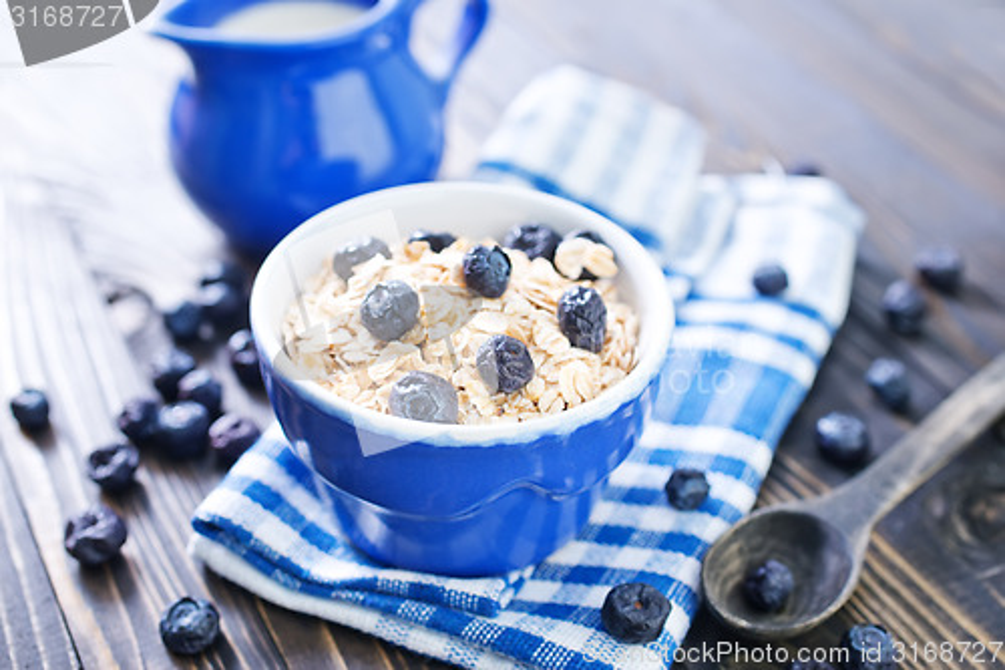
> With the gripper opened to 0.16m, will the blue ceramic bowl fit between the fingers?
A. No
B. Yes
B
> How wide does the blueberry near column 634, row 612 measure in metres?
0.014m
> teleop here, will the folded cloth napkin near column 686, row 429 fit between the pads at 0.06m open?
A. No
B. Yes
A
